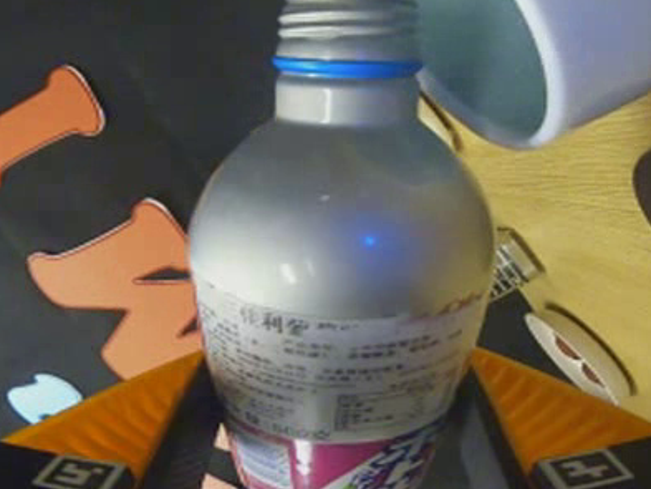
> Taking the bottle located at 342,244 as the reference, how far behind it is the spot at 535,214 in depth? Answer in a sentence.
Seen from the camera, the spot at 535,214 lies further off than the bottle located at 342,244 by about 14.0 in.
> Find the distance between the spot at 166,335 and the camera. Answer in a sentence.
Seen from the camera, the spot at 166,335 lies at a depth of 37.2 in.
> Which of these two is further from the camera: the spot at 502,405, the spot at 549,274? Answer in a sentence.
From the camera's viewpoint, the farther of the spot at 502,405 and the spot at 549,274 is the spot at 549,274.
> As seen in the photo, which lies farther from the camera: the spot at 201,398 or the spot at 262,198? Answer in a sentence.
Of the spot at 201,398 and the spot at 262,198, the one farther from the camera is the spot at 201,398.
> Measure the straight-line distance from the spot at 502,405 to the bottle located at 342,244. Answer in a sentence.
From the spot at 502,405 to the bottle located at 342,244 it is 2.5 in.
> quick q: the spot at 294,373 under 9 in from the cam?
Yes.
